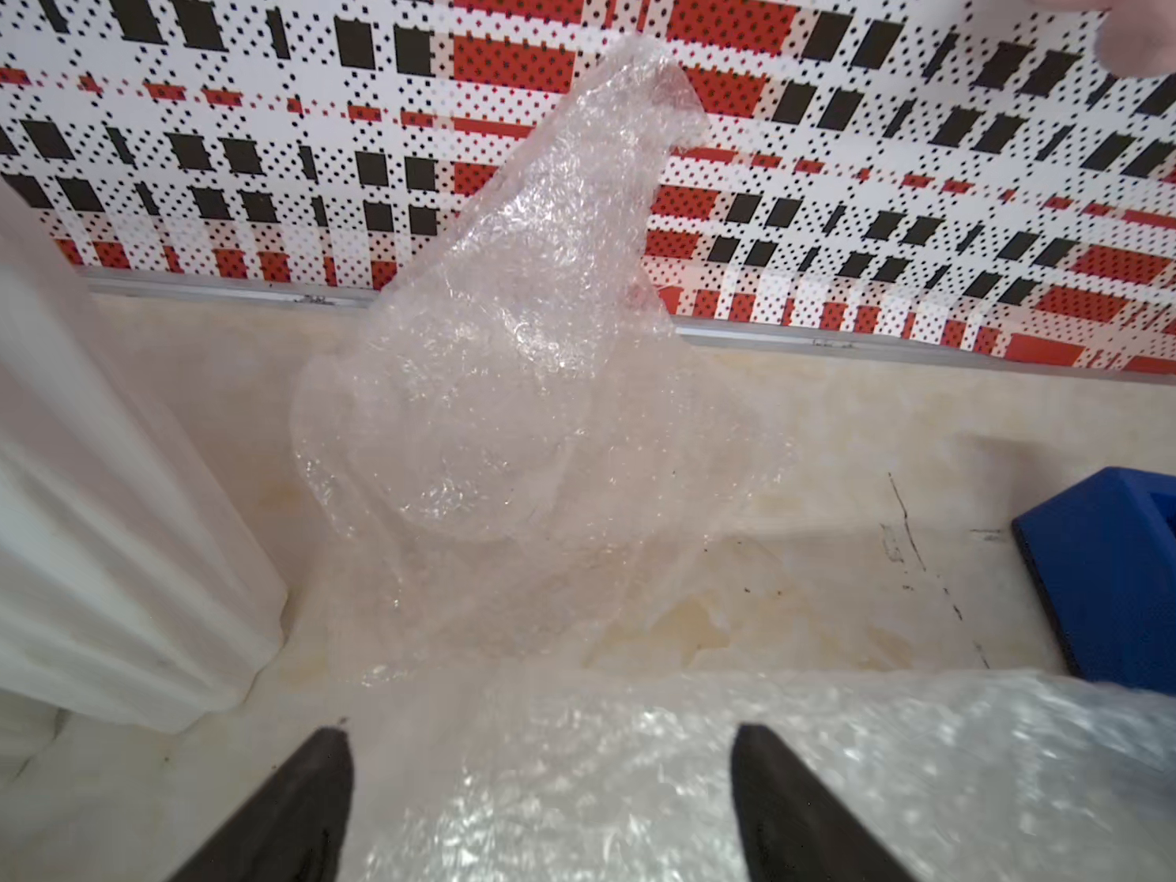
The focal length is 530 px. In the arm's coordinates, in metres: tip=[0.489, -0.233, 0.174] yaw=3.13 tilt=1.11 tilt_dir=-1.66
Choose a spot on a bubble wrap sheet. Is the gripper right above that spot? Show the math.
Bubble wrap sheet: at (1070, 804)
Going straight down, the gripper lands at: (482, 823)
Error right in the image ≈ 0.283 m
Error up in the image ≈ 0.007 m
Image right, in the arm's axes = (cos(yaw), sin(yaw)) = (cos(3.13), sin(3.13)) = (-1.000, 0.012)
Image up, in the arm's axes = (-sin(yaw), cos(yaw)) = (-0.012, -1.000)
Move = error right × image right + error up × image up = 0.283 × (-1.000, 0.012) + 0.007 × (-0.012, -1.000) = (-0.283, -0.004) m
New position = tip + move = (0.489, -0.233) + (-0.283, -0.004) = (0.206, -0.237) m
Distance to move = √((-0.283)² + (-0.004)²) = 0.283 m
Lined up (within 0.02 m)? 0.283 ≥ 0.02, so no
